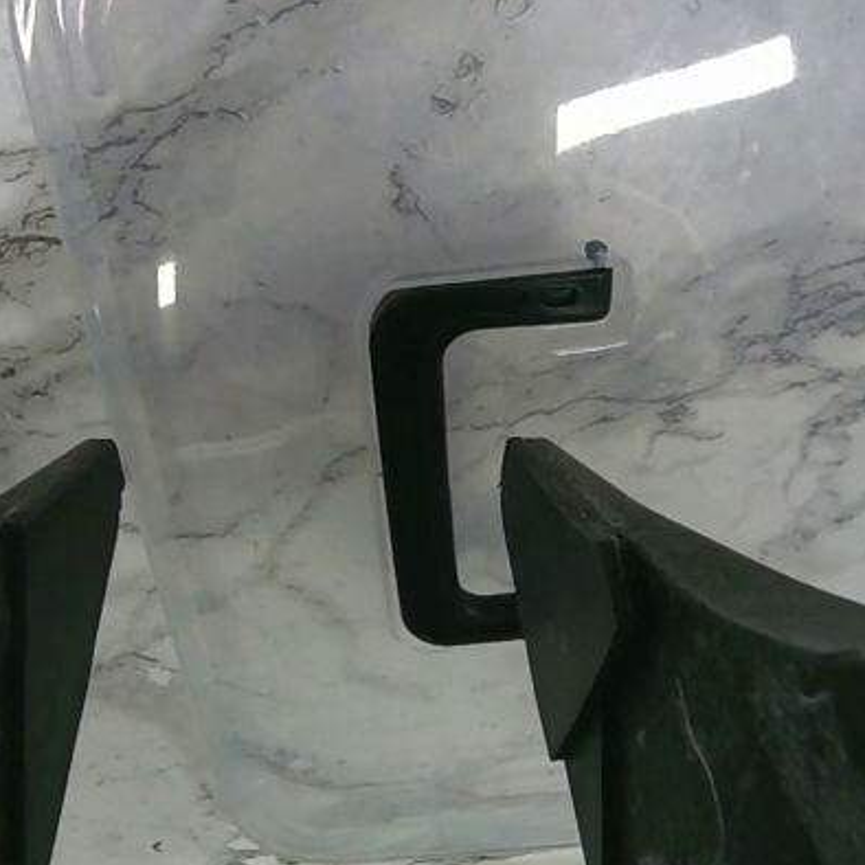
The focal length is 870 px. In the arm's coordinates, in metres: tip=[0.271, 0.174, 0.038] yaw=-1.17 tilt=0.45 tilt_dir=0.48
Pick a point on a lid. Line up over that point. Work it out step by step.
Lid: pixel (343, 60)
Spot straight below the gripper: (319, 390)
Gap right in the picture ≈ 0.005 m
Gap up in the picture ≈ 0.062 m
Picture right, in the arm's axes = (cos(yaw), sin(yaw)) = (cos(-1.17), sin(-1.17)) = (0.390, -0.921)
Picture up, in the arm's axes = (-sin(yaw), cos(yaw)) = (0.921, 0.390)
Move = gap right × picture right + gap up × picture up = 0.005 × (0.390, -0.921) + 0.062 × (0.921, 0.390) = (0.059, 0.020) m
New position = tip + move = (0.271, 0.174) + (0.059, 0.020) = (0.330, 0.194) m
Length of the move = √(0.059² + 0.020²) = 0.062 m
Already lined up (within 0.02 m)? 0.062 ≥ 0.02, so no
